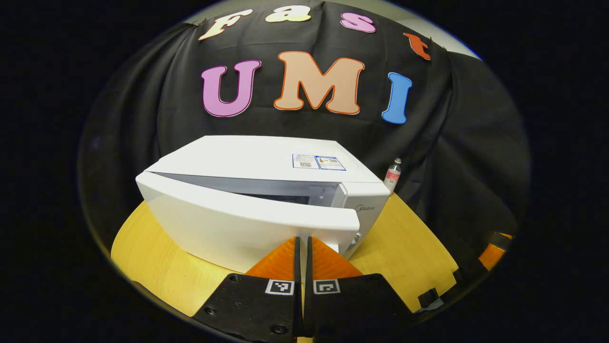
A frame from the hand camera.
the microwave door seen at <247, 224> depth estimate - 5.1 inches
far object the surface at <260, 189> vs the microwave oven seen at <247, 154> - the microwave oven seen at <247, 154>
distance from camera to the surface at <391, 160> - 25.4 inches
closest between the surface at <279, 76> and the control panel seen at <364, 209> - the control panel seen at <364, 209>
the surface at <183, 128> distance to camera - 22.2 inches
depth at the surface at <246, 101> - 20.9 inches
